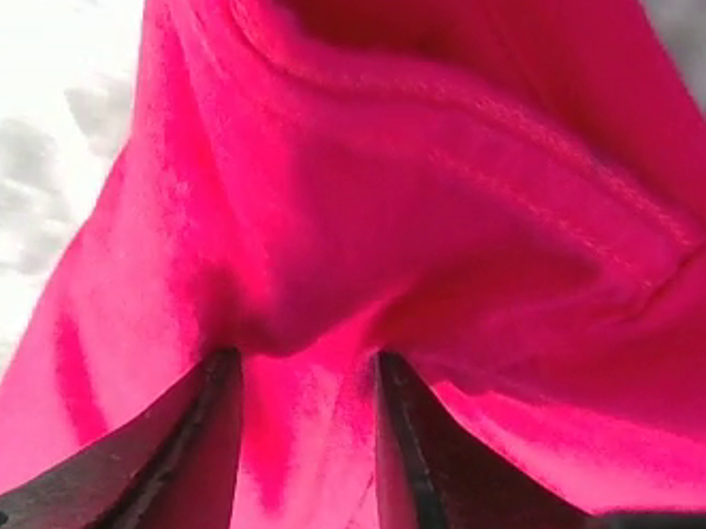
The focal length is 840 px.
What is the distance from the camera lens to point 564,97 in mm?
117

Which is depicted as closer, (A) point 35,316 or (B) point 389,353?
(B) point 389,353

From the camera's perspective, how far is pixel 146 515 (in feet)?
0.25

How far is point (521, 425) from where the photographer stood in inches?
5.97

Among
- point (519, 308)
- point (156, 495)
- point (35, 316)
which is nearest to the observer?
point (156, 495)

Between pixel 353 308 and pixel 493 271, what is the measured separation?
0.98 inches

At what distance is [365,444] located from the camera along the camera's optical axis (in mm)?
166

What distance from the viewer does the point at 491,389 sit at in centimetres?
14.8

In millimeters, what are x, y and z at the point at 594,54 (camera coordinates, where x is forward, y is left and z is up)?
(113, -32, 28)

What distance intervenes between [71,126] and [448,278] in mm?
74

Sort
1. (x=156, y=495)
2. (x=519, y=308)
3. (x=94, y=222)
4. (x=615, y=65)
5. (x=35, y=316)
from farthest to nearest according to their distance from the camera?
(x=35, y=316)
(x=94, y=222)
(x=519, y=308)
(x=615, y=65)
(x=156, y=495)

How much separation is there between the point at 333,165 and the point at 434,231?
0.02 m

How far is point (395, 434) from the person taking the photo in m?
0.11

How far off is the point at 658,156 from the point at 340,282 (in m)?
0.05

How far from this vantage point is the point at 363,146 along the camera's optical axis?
0.12 meters

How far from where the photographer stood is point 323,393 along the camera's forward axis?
15.8 cm

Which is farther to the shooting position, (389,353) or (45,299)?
(45,299)

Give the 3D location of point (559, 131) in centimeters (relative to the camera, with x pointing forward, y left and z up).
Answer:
(11.8, -2.9, 1.9)

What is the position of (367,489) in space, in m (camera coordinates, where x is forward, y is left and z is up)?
(0.180, -0.003, -0.048)

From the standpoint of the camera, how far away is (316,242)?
0.13 meters

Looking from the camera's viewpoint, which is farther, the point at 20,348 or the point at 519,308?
the point at 20,348

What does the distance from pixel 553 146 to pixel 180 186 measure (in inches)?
2.30
